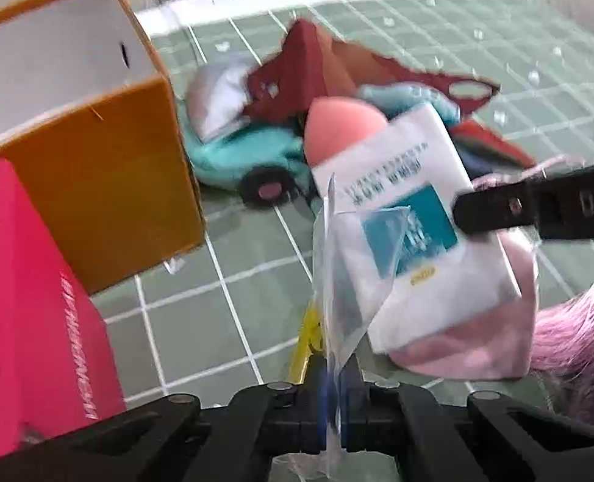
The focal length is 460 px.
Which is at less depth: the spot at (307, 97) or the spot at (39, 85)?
The spot at (307, 97)
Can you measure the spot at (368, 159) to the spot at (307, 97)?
8.8 cm
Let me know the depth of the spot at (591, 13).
78.1 cm
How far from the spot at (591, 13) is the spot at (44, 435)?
114.8 cm
